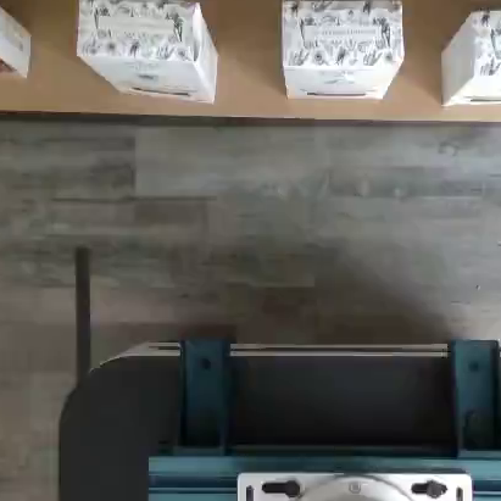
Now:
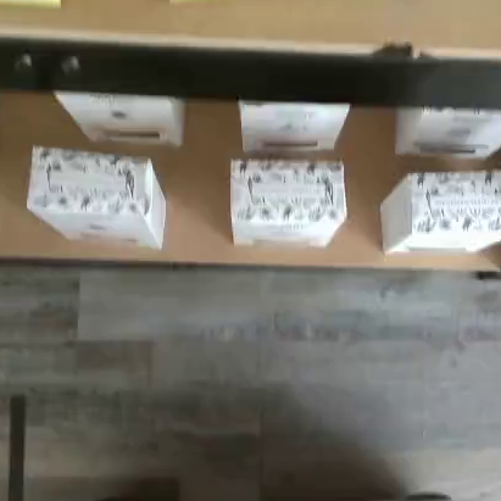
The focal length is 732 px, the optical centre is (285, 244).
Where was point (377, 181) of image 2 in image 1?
[439, 26]
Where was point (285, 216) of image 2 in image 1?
[339, 60]
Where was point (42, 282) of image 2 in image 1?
[98, 138]
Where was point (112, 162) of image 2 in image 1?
[160, 6]
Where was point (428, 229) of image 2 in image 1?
[492, 72]
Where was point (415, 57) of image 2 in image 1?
out of view
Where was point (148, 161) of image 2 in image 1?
[196, 5]
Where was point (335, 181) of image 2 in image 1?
[393, 21]
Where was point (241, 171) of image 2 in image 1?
[293, 12]
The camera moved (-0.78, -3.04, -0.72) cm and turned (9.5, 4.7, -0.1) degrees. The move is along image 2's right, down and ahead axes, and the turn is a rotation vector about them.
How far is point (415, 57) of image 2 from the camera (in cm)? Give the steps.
In image 1: out of view, so can't triangulate
Estimated depth ≈ 31.8 cm
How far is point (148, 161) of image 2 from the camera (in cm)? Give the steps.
In image 1: (196, 5)
Lens distortion: small
Without the rotation = (196, 5) rotated by (-9.5, -4.7, 0.1) degrees = (139, 131)
Parallax in y = 131 - 161 = -30 px
Pixels from centre = 131 - 244 = -113 px
Depth = (focal length × move down - pixels from centre × move ahead) / parallax = (732 × (-3.04) - (-113) × (-0.72)) / (-30) = (-2225.28 - 81.36) / (-30) = -2306.64 / (-30) = 76.9 cm
